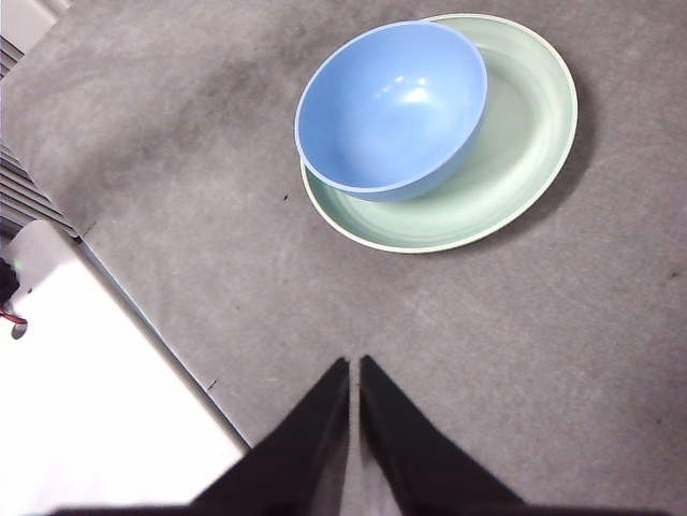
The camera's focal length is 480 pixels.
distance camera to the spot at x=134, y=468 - 35.2 cm
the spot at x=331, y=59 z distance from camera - 35.8 cm
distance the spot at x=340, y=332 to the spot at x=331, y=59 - 20.0 cm
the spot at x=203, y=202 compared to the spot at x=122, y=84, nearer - The spot at x=203, y=202
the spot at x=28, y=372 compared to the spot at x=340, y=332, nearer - The spot at x=340, y=332
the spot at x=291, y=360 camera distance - 34.5 cm
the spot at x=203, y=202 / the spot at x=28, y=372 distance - 21.2 cm
